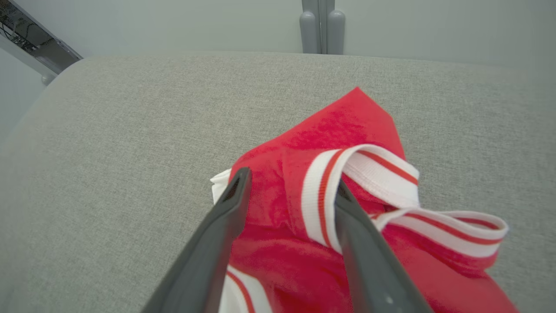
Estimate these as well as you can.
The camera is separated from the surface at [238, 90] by 26cm.
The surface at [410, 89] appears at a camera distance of 22cm.
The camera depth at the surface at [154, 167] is 23cm.
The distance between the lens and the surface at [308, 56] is 27cm.
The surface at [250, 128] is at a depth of 22cm.
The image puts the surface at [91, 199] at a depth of 23cm.
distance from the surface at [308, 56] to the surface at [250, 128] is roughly 13cm
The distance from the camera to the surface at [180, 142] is 23cm.
